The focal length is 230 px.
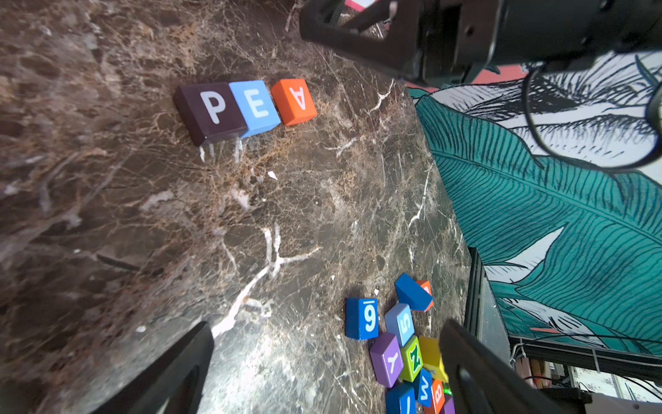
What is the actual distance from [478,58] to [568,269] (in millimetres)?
604

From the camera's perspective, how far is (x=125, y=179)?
4.42 inches

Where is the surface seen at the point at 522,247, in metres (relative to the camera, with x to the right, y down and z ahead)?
(0.423, 0.093, 0.495)

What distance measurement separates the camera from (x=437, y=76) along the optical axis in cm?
10.8

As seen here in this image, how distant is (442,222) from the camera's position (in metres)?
0.423

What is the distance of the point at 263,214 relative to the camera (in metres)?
0.163

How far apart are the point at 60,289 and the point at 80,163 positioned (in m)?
0.049

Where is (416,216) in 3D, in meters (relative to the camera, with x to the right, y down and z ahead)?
(0.137, 0.022, 0.346)

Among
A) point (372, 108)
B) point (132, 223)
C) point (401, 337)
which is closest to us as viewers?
point (132, 223)

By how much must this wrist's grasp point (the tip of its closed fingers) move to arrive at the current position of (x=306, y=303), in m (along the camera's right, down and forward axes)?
(-0.014, 0.022, 0.081)

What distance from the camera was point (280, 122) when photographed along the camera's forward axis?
0.190 metres

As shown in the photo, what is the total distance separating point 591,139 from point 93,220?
23.24 inches

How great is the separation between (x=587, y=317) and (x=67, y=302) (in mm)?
802

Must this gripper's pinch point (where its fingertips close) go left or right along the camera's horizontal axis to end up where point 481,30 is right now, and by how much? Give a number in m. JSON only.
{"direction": "right", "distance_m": 0.058}

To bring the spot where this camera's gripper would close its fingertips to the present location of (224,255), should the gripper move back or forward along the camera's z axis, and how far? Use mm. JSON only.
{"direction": "forward", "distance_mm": 44}

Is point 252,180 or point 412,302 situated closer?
point 252,180

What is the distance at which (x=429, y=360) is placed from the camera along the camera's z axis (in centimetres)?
25.8

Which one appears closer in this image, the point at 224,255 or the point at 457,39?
the point at 457,39

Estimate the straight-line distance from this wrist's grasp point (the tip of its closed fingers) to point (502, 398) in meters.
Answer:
0.058

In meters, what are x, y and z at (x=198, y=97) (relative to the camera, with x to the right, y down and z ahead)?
(-0.071, -0.055, 0.130)

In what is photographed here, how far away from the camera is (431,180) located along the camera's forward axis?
1.372 ft

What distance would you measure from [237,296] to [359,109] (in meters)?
0.233

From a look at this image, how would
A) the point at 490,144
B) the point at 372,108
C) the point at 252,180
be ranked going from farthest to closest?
the point at 490,144 > the point at 372,108 > the point at 252,180

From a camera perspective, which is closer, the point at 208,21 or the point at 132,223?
the point at 132,223

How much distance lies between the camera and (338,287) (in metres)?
0.203

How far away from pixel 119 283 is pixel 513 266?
0.680 meters

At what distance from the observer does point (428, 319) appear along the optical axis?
0.315 m
